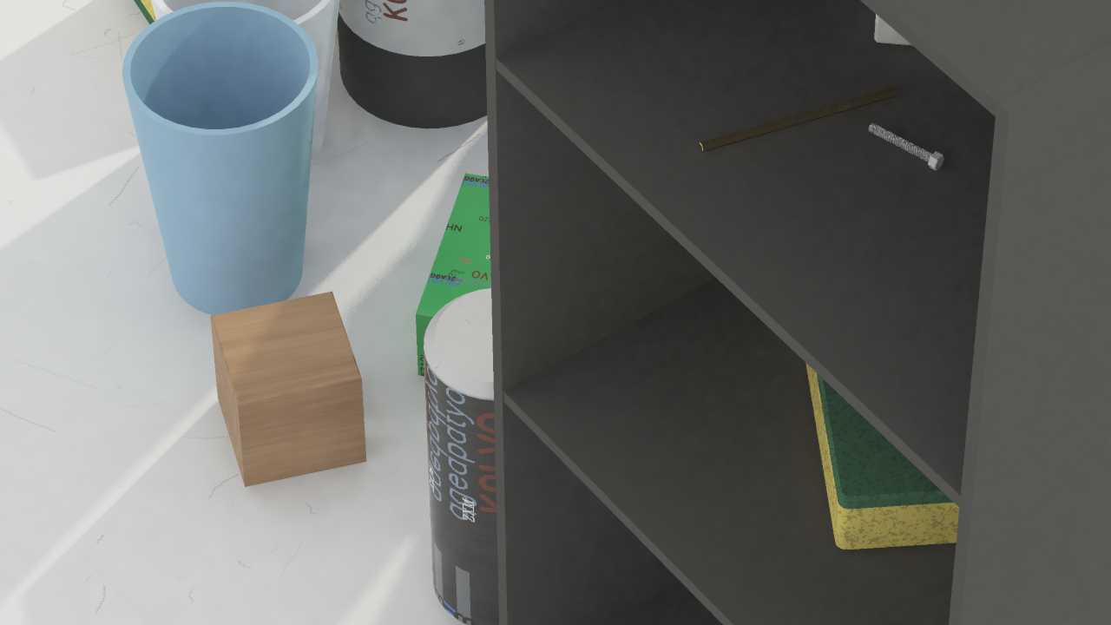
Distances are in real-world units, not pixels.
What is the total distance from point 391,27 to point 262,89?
76 mm

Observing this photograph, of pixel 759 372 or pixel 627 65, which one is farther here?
pixel 759 372

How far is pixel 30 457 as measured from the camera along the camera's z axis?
5.400 feet

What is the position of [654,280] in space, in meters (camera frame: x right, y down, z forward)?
(0.033, -0.011, 1.469)

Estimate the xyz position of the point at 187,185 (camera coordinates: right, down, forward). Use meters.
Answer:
(-0.139, -0.048, 1.636)

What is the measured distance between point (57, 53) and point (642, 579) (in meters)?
0.385

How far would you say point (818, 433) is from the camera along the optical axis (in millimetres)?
1436

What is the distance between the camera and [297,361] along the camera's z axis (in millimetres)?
1615

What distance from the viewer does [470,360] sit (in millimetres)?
1495

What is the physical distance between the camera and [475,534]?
1542mm

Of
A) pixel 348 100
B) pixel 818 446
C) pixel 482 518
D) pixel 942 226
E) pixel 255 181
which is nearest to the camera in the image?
pixel 942 226

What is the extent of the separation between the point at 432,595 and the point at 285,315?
0.122 m

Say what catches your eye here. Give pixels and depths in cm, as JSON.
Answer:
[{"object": "block", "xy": [289, 388], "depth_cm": 160.5}, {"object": "cup", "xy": [226, 175], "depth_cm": 162.8}]

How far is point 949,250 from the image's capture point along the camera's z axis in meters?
1.286

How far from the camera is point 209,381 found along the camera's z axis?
1.672m

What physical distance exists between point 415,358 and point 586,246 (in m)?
0.258

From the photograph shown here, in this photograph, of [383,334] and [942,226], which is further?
[383,334]

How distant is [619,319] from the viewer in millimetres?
1471
